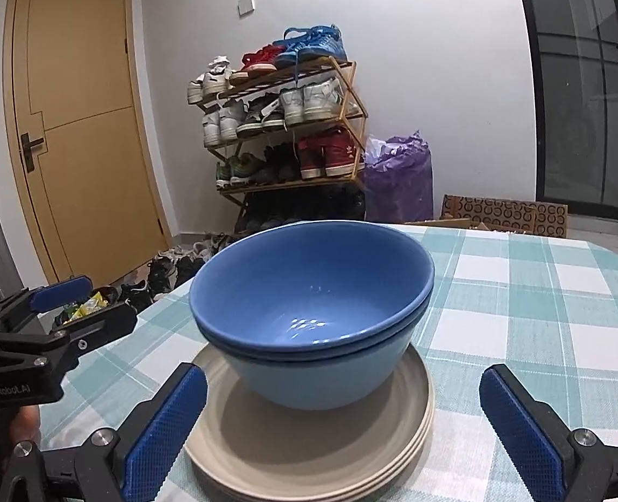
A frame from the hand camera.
Measure how far the point at (x=499, y=113) and the point at (x=367, y=200) are from each other. (Unit: cm) Roughly is fine. Write numbers in words.
Answer: Fifty-nine centimetres.
Can you tell how far the point at (x=499, y=113) is from the camera in cm? Roughly is fine. Write numbers in words.
Answer: Ninety-eight centimetres.
I'm wondering how far the point at (x=229, y=23) is from the point at (x=605, y=273). (Unit: cm) Roughly is fine. Write numbers in words.
Answer: One hundred eighty-one centimetres.
Determine the additional camera distance of the point at (x=367, y=200) over the point at (x=605, y=273). (Unit: cm) Roughly is fine. Write numbers in words.
Answer: Seventy-five centimetres.
Do you think the point at (x=145, y=306) or the point at (x=157, y=72) is closer to the camera?
Answer: The point at (x=145, y=306).
is the camera less than 70 centimetres away from the point at (x=229, y=23)
(yes/no)
Answer: No.
Compute the norm of the vector from the point at (x=221, y=208) to the point at (x=157, y=72). (Unit: cm) Roughly is fine. Write numbers in words.
Answer: One hundred four centimetres.
